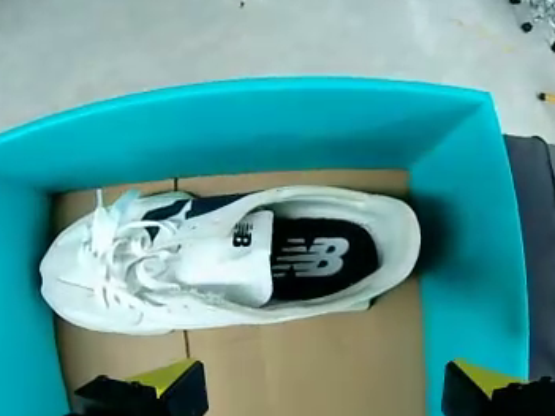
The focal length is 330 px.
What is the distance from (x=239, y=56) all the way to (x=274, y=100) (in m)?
1.167

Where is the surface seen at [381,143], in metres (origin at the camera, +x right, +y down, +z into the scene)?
(0.075, -0.049, 0.232)

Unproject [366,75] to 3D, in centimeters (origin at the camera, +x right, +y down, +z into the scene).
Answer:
(32.3, -51.9, 117.9)

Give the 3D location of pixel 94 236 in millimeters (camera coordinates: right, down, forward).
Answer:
(-115, 14, 184)

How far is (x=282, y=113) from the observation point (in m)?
0.185

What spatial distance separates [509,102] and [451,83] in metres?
0.316

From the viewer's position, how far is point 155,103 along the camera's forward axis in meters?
0.161

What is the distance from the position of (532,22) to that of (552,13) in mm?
231

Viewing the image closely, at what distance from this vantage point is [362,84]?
0.160 meters

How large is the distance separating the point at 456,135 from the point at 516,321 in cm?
12.9

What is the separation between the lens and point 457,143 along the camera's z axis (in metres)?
0.200

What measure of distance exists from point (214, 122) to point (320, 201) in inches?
3.32

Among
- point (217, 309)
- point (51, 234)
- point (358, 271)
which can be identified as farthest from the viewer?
point (51, 234)

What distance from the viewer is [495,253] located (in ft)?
0.540

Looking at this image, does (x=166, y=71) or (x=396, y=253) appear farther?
(x=166, y=71)

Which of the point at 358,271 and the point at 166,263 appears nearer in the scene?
the point at 166,263

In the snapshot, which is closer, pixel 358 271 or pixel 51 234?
pixel 358 271

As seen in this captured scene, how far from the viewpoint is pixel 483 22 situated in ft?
4.184

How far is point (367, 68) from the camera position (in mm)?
1186

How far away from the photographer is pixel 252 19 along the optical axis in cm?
123.9

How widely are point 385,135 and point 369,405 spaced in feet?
0.747

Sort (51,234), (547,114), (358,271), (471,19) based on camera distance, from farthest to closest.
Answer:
(471,19)
(547,114)
(51,234)
(358,271)

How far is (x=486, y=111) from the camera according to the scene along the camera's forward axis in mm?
163
